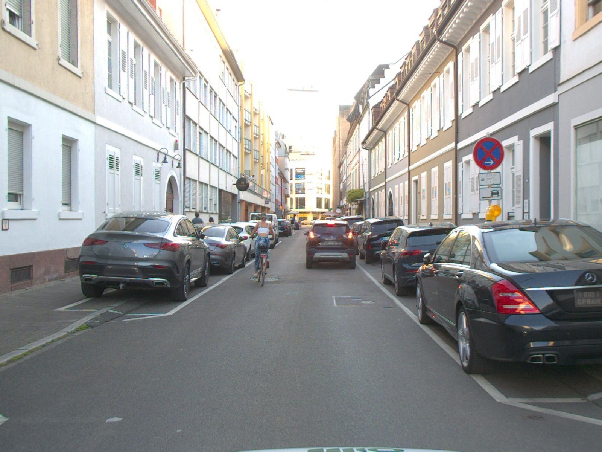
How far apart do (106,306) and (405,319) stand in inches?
213

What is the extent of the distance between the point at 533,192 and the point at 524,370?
1030 centimetres

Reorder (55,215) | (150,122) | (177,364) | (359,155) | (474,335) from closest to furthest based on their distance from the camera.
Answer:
(474,335), (177,364), (55,215), (150,122), (359,155)

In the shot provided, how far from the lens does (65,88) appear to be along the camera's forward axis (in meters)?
15.0

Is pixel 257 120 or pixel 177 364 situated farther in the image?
pixel 257 120

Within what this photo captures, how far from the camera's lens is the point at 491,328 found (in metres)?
5.57

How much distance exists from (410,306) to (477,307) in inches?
217

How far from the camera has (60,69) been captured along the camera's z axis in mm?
14744

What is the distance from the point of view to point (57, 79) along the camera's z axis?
570 inches

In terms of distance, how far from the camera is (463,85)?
21873 millimetres

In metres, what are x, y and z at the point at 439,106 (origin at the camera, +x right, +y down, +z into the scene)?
(5.99, -4.92, 26.11)

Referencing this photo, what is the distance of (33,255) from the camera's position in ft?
43.5

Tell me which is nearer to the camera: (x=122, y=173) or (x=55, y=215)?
(x=55, y=215)

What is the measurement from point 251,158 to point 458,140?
4277cm

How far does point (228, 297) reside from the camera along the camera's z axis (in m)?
13.0

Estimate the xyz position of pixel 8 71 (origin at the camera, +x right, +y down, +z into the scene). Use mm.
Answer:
(-5803, -2925, 12267)

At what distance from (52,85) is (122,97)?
17.2 ft

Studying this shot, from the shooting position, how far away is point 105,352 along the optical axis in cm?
754

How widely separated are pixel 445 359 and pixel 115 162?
47.0 feet

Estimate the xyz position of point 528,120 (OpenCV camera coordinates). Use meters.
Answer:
(5.80, -2.56, 15.25)

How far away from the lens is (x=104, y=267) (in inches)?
448

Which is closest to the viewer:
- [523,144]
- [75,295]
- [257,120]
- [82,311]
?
[82,311]

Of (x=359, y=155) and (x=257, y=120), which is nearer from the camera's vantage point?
(x=359, y=155)
